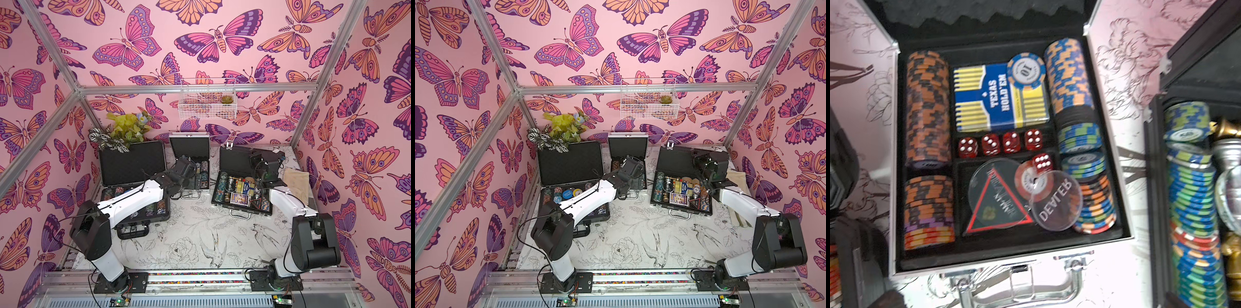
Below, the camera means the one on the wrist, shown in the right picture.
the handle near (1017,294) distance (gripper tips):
14.9 centimetres
